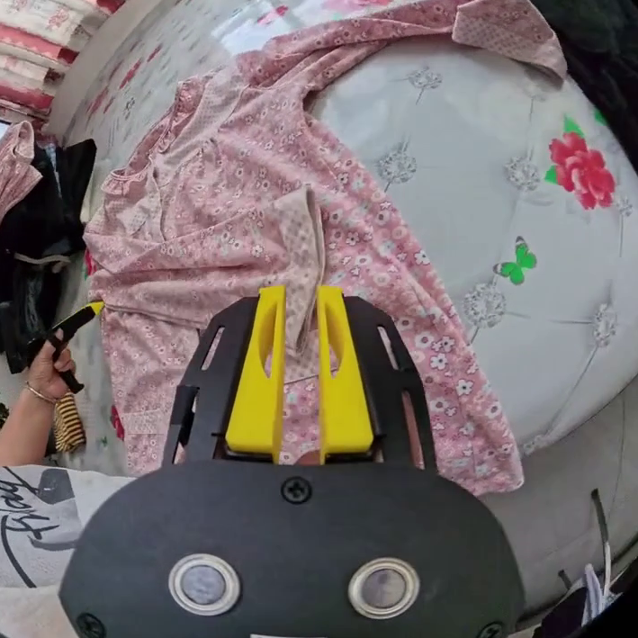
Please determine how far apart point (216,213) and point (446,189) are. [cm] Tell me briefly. Roughly 23 centimeters in a straight line.
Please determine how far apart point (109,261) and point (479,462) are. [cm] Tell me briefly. Roughly 59 centimeters in a straight line.
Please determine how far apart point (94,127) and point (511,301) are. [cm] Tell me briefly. Roughly 139 centimeters in a straight line.
